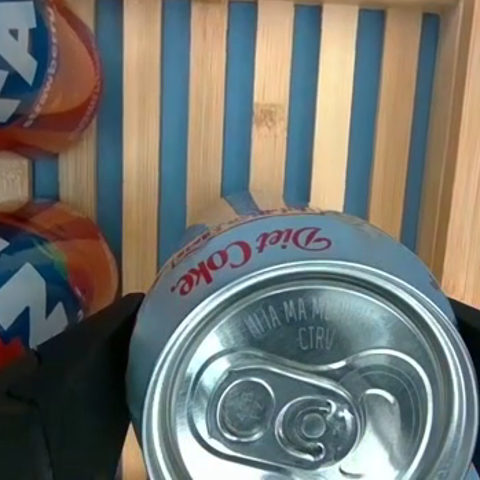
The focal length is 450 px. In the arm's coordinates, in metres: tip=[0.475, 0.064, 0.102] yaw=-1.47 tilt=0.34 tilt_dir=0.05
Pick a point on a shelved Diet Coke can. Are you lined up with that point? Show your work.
Shelved Diet Coke can: pixel (303, 378)
Going straight down, the gripper lands at: (285, 313)
Error right in the picture ≈ -0.001 m
Error up in the picture ≈ -0.006 m
Picture right, in the arm's axes = (cos(yaw), sin(yaw)) = (cos(-1.47), sin(-1.47)) = (0.101, -0.995)
Picture up, in the arm's axes = (-sin(yaw), cos(yaw)) = (0.995, 0.101)
Move = error right · picture right + error up · picture up = -0.001 · (0.101, -0.995) + (-0.006) · (0.995, 0.101) = (-0.006, 0.000) m
Goal = tip + move = (0.475, 0.064) + (-0.006, 0.000) = (0.469, 0.064) m
Distance to move = √((-0.006)² + 0.000²) = 0.006 m
Lined up (within 0.02 m)? 0.006 < 0.02, so yes
